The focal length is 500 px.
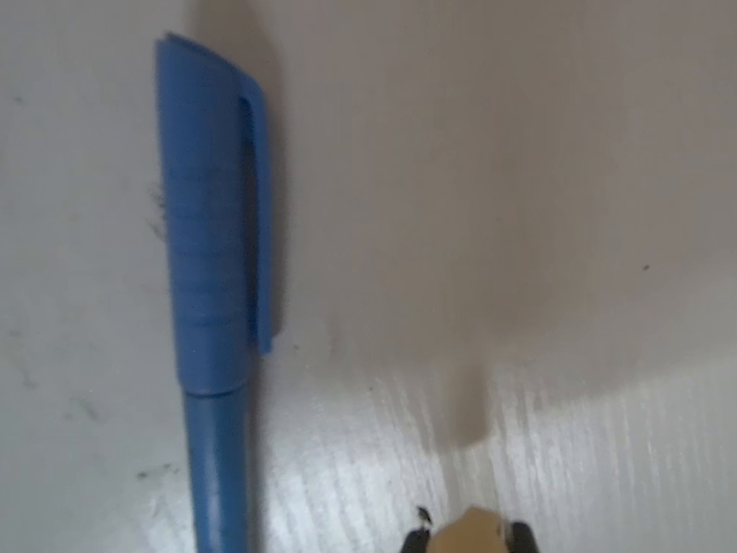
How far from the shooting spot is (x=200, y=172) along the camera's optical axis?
0.090 m

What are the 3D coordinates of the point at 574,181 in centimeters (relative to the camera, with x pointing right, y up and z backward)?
(4.2, 1.8, -9.4)

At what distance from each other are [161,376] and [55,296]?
0.93 inches

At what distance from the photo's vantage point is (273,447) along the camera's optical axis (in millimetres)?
114

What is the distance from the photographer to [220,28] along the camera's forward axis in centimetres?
9.4

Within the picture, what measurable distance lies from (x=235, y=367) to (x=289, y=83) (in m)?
0.050

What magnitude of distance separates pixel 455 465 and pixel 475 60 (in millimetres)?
82

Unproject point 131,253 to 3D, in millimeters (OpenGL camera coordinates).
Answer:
(-44, 4, -106)

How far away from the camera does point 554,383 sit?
10.5cm

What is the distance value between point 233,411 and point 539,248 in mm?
68

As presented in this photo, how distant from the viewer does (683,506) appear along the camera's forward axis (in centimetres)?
10.9

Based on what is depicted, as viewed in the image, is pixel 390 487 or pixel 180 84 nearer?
pixel 180 84

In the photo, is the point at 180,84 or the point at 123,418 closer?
the point at 180,84

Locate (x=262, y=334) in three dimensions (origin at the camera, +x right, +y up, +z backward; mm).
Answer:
(-19, -11, -102)

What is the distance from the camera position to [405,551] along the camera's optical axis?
3.36 inches

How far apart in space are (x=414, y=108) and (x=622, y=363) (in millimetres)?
68

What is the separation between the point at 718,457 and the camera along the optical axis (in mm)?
105

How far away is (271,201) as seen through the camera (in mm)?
96

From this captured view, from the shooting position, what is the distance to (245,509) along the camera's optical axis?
110mm

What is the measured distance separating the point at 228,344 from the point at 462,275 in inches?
1.83

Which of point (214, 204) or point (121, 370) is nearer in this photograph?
point (214, 204)
